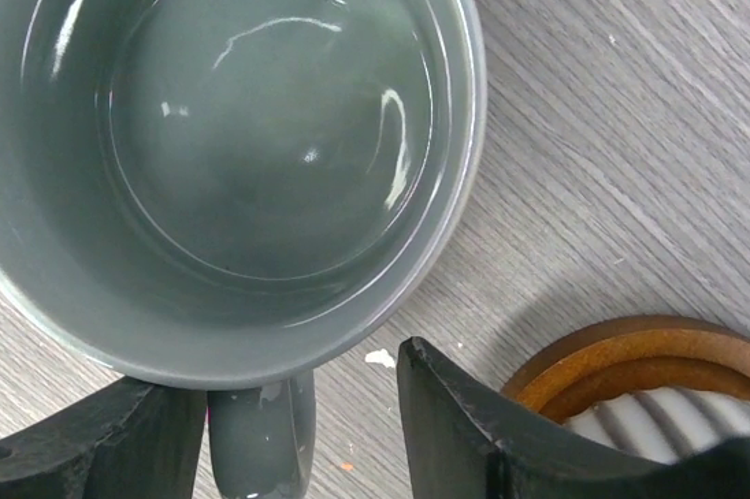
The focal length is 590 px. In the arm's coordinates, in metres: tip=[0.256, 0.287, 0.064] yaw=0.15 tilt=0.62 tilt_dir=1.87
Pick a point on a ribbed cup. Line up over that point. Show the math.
Ribbed cup: at (686, 414)
Where the gripper would land: (301, 349)
Offset right in the picture ≈ 0.098 m
Offset up in the picture ≈ -0.016 m
Picture right, in the arm's axes = (cos(yaw), sin(yaw)) = (cos(0.15), sin(0.15)) = (0.989, 0.149)
Picture up, in the arm's axes = (-sin(yaw), cos(yaw)) = (-0.149, 0.989)
Move = offset right × picture right + offset up × picture up = 0.098 × (0.989, 0.149) + (-0.016) × (-0.149, 0.989) = (0.099, -0.001) m
New position = tip + move = (0.256, 0.287) + (0.099, -0.001) = (0.355, 0.286) m
Distance to move = √(0.099² + (-0.001)²) = 0.099 m
Lined up to begin with (within 0.02 m)? 0.099 ≥ 0.02, so no
